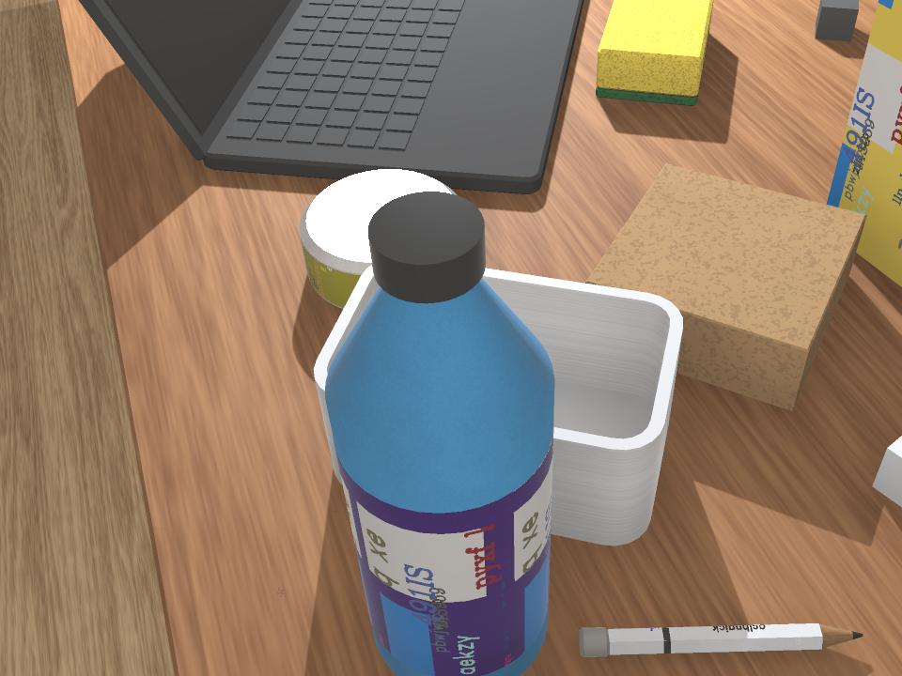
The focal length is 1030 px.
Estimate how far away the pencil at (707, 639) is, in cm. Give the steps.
True size ≈ 10.3 cm
Edges: (579, 642), (861, 637)
Apparent size = √((861 − 579)² + (642 − 637)²) = 282 px
Distance = focal length × true size / apparent size = 1030 × 10.3 / 282 = 37.6 cm
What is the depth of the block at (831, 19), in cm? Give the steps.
True size ≈ 2.5 cm
Edges: (817, 18), (855, 21)
Apparent size = √((855 − 817)² + (21 − 18)²) = 38 px
Distance = focal length × true size / apparent size = 1030 × 2.5 / 38 = 67.8 cm
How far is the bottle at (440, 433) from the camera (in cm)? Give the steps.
True size ≈ 6.4 cm
Edges: (333, 433), (552, 433)
Apparent size = 552 − 333 = 219 px
Distance = focal length × true size / apparent size = 1030 × 6.4 / 219 = 30.1 cm
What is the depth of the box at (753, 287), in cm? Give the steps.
True size ≈ 10.4 cm
Edges: (614, 240), (831, 314)
Apparent size = √((831 − 614)² + (314 − 240)²) = 229 px
Distance = focal length × true size / apparent size = 1030 × 10.4 / 229 = 46.8 cm
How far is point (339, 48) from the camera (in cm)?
68.9
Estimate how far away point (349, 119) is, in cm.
62.6
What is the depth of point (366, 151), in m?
0.603
